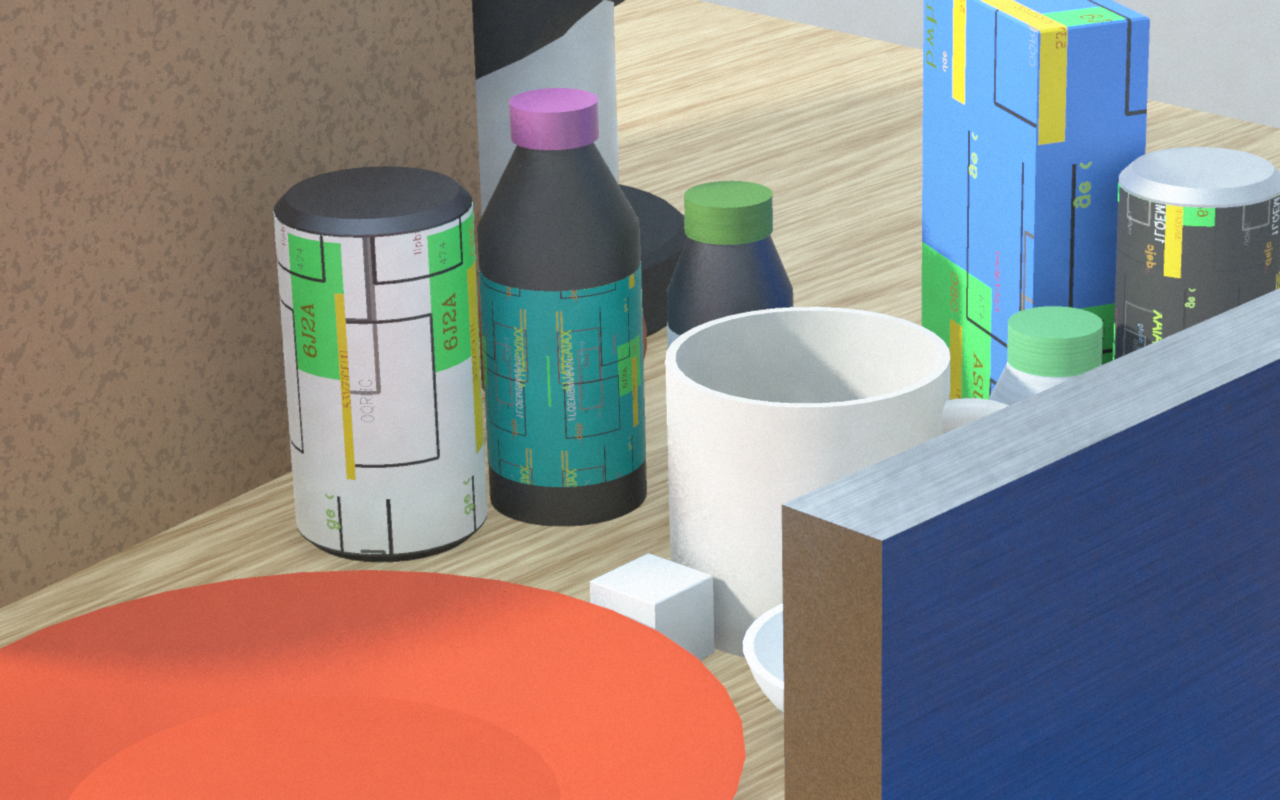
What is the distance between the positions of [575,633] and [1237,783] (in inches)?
17.17

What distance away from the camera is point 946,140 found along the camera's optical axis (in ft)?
3.533

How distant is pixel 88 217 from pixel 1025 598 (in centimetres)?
60.3

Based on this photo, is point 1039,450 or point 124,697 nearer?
point 1039,450

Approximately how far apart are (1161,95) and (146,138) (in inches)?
102.99

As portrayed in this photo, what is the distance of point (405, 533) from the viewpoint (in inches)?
41.59

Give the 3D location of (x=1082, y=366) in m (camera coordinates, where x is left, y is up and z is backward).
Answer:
(-0.140, 0.011, -0.995)

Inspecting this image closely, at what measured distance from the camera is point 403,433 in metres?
1.043

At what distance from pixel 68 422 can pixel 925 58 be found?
316 millimetres

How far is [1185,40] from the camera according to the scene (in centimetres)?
350.7

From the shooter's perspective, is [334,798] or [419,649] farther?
[419,649]

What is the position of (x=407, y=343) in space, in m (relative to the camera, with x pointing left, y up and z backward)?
(0.076, 0.019, -1.033)

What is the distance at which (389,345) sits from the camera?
1031 mm

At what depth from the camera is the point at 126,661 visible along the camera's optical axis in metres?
0.965

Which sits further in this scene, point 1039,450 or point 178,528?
point 178,528

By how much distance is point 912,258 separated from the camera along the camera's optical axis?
1.344 meters

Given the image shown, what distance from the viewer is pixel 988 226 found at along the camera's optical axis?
1056mm
